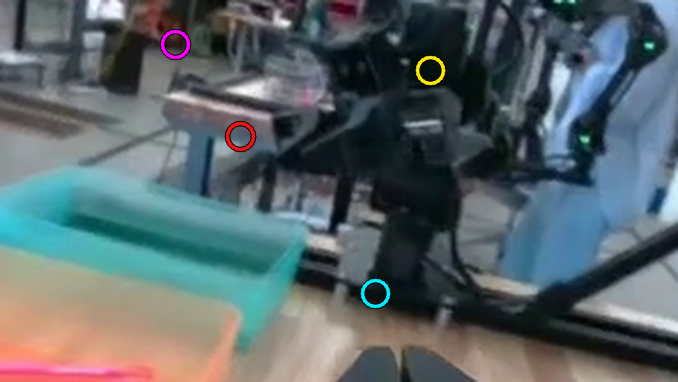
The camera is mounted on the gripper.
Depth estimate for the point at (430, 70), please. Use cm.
64.8cm
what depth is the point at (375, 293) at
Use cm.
74.2cm
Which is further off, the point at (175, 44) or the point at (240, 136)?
The point at (175, 44)
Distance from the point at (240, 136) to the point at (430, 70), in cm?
119.5cm
